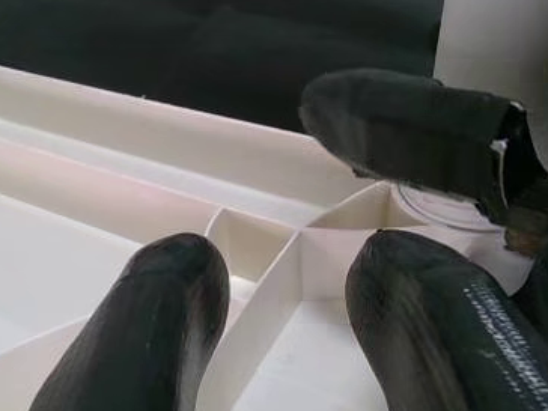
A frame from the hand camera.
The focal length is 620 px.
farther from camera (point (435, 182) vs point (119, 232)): Point (119, 232)
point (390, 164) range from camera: 15.2 cm
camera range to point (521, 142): 13.5 cm
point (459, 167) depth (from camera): 13.7 cm
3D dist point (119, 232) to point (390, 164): 13.2 cm
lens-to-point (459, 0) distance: 17.9 cm
